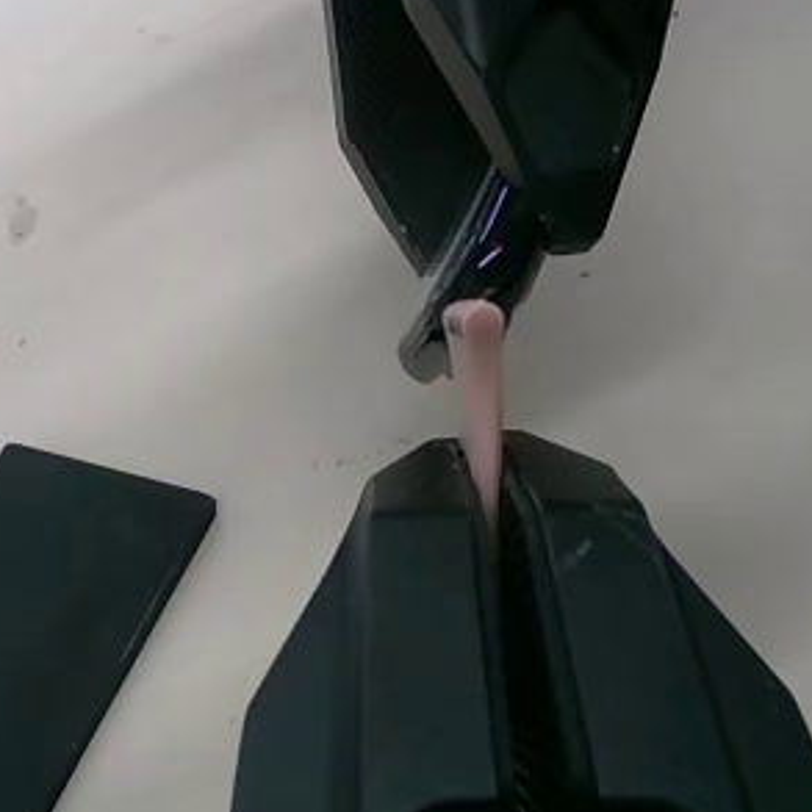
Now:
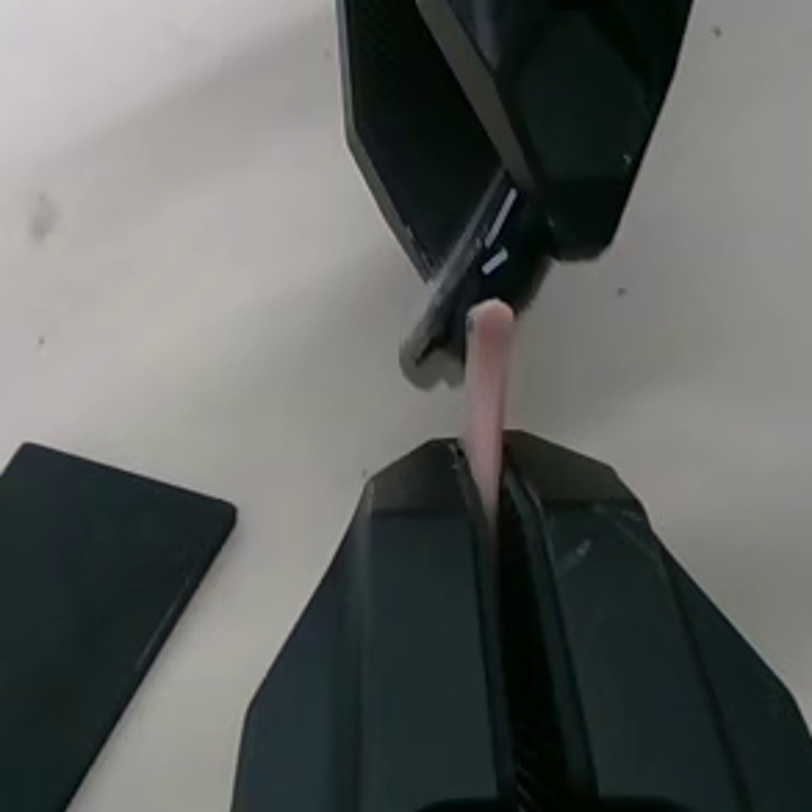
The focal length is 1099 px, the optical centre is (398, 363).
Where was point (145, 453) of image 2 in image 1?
[127, 449]
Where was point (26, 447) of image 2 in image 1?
[9, 448]
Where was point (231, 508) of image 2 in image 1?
[210, 500]
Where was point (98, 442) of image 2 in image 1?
[81, 440]
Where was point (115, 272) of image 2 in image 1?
[94, 271]
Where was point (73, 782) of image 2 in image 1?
[64, 778]
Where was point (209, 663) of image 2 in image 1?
[195, 655]
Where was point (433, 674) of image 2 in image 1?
on the gripper
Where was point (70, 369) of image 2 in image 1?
[52, 369]
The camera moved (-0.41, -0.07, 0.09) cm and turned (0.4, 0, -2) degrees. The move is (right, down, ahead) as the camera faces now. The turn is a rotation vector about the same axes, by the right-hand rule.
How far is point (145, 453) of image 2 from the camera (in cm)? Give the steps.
Match in image 1: (127, 449)
Lens distortion: small
Without the rotation = (127, 449) rotated by (-0.4, 0, 2) degrees = (124, 447)
Shift in x = 124 - 145 = -21 px
Pixels from centre = 124 - 398 = -274 px
Depth = (focal length * move right - pixels from centre * move ahead) / shift = (1099 * (-0.41) - (-274) * 0.09) / (-21) = (-450.59 - (-24.66)) / (-21) = -425.93 / (-21) = 20.3 cm
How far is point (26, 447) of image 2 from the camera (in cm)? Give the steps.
Match in image 1: (9, 448)
Lens distortion: small
Without the rotation = (9, 448) rotated by (-0.4, 0, 2) degrees = (6, 442)
Shift in x = 6 - 26 = -20 px
Pixels from centre = 6 - 398 = -392 px
Depth = (focal length * move right - pixels from centre * move ahead) / shift = (1099 * (-0.41) - (-392) * 0.09) / (-20) = (-450.59 - (-35.28)) / (-20) = -415.31 / (-20) = 20.8 cm
